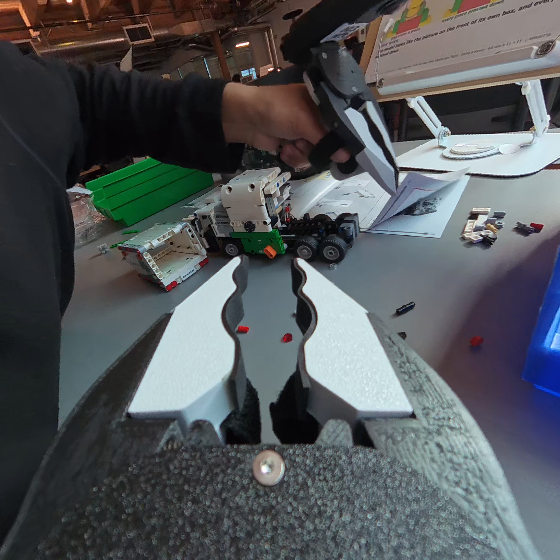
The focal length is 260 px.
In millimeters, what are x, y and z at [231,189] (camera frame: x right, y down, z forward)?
(-58, -106, 310)

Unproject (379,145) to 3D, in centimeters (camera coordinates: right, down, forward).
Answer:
(10.8, -14.6, 29.4)

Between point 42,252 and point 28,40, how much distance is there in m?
7.992

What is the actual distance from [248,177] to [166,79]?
0.154m

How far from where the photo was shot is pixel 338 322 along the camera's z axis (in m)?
0.090

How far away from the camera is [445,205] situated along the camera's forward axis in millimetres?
340

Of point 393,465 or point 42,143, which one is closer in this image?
point 393,465

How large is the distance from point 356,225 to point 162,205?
1.812ft

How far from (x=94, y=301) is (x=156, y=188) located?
377mm

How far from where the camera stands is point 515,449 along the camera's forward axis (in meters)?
0.133

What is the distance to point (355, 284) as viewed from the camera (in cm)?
26.3

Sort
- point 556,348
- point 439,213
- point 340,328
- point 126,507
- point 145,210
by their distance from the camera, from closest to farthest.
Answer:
point 126,507 < point 340,328 < point 556,348 < point 439,213 < point 145,210

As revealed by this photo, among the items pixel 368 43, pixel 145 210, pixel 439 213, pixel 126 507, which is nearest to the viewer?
pixel 126 507

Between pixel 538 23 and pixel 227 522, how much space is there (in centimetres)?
46.7

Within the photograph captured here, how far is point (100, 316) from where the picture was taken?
0.337 m

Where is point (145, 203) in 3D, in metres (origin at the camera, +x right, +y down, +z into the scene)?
(-0.332, -0.187, 0.640)

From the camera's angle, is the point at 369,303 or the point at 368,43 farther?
the point at 368,43

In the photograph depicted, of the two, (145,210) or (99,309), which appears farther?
(145,210)

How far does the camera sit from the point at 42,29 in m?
4.983

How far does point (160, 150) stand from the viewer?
0.339 meters

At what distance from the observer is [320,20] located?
0.240m

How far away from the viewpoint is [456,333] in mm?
194

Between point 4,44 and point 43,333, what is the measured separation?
272mm
